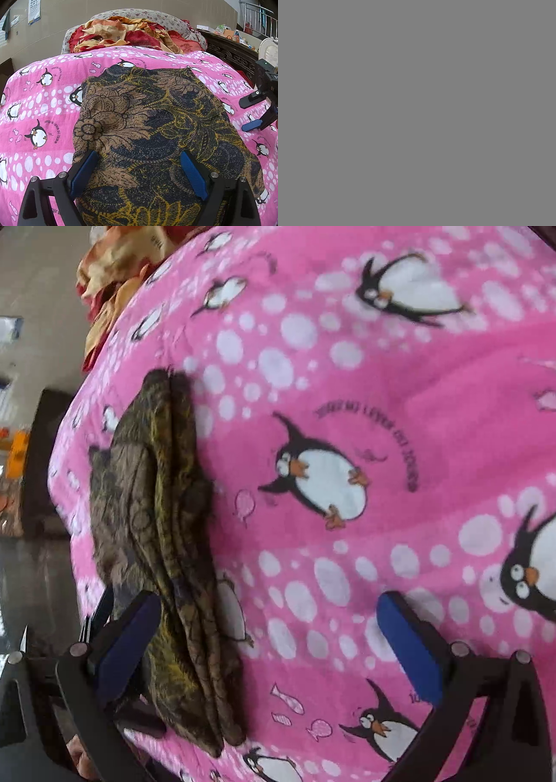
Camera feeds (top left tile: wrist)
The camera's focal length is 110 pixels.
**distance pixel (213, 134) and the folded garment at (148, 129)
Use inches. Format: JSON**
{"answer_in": 3.2}

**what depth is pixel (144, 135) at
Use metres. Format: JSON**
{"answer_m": 0.125}

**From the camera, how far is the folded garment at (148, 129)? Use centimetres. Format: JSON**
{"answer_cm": 13.4}

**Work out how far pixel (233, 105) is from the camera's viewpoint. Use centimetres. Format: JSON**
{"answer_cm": 22.0}

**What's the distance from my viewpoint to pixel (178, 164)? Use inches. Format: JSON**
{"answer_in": 3.9}

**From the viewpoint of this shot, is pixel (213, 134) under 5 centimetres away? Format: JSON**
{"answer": false}

